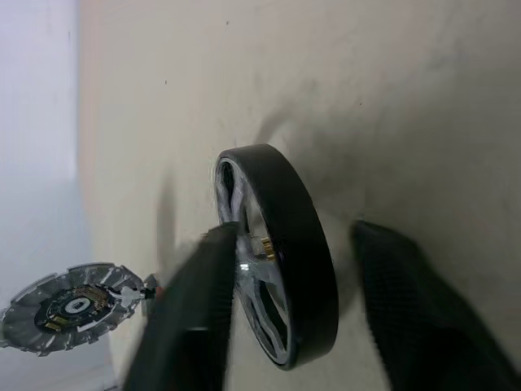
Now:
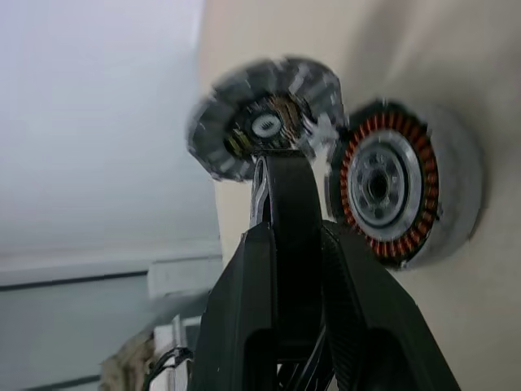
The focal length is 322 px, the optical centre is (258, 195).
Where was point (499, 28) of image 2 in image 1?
[212, 221]
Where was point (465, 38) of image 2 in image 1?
[203, 222]
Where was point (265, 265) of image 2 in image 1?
on the gripper
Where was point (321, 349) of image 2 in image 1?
on the gripper
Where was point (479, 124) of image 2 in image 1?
hidden
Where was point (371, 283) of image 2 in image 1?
on the gripper
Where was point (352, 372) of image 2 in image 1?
on the gripper
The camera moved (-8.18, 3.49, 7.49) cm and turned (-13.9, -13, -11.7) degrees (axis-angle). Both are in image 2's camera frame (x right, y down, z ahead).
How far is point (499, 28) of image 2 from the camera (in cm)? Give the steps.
Match in image 1: (212, 221)
Lens distortion: small
Corrected for the turn = (212, 221) rotated by (13.9, 13, 11.7) degrees = (289, 140)
Parallax in x = 289 − 499 = -210 px
Pixels from centre = 289 − 258 = 31 px
Depth = (focal length × move right − pixels from centre × move ahead) ÷ parallax = (322 × (-8.18) − 31 × 7.49) ÷ (-210) = (-2633.96 − 232.19) ÷ (-210) = -2866.15 ÷ (-210) = 13.6 cm
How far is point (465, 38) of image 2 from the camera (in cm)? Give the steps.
Match in image 1: (203, 222)
Lens distortion: small
Corrected for the turn = (203, 222) rotated by (13.9, 13, 11.7) degrees = (280, 139)
Parallax in x = 280 − 465 = -185 px
Pixels from centre = 280 − 258 = 22 px
Depth = (focal length × move right − pixels from centre × move ahead) ÷ parallax = (322 × (-8.18) − 22 × 7.49) ÷ (-185) = (-2633.96 − 164.78) ÷ (-185) = -2798.74 ÷ (-185) = 15.1 cm
